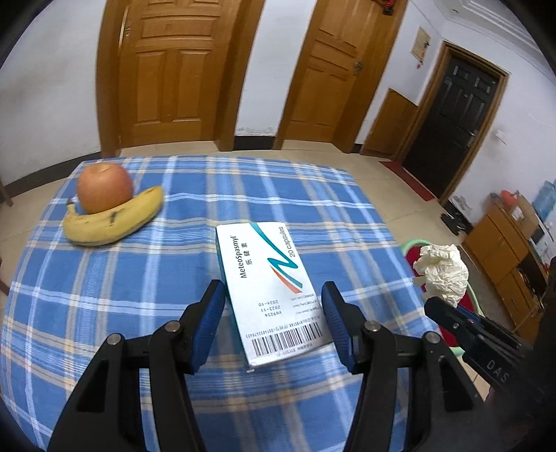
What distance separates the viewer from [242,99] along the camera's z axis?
1.274 meters

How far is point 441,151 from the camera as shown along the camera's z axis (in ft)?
6.510

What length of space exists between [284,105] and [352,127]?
92.5 cm

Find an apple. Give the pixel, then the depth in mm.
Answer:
[104, 187], 173 mm

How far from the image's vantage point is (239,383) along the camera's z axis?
0.442 ft

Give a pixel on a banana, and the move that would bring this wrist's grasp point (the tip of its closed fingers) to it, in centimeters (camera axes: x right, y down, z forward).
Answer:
(115, 222), offset (-16.3, -4.2, 4.3)

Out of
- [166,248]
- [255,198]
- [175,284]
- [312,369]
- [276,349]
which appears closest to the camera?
[276,349]

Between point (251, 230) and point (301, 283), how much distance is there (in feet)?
0.155

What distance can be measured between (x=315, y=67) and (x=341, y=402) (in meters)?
2.074

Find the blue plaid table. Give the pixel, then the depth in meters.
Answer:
(104,296), 0.147 meters

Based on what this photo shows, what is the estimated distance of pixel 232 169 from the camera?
32.9cm

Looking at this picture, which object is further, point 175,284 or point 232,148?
point 232,148

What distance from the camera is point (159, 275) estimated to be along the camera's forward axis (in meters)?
0.181

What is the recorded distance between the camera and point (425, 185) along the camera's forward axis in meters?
2.288

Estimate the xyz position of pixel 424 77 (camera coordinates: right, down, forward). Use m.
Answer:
(1.865, -1.910, 1.650)

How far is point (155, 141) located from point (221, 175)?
150.7cm

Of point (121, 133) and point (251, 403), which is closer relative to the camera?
point (251, 403)

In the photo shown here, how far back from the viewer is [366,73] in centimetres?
157.3

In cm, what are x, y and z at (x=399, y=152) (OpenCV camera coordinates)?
(171.3, -106.8, 244.7)

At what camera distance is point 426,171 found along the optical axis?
7.345 feet
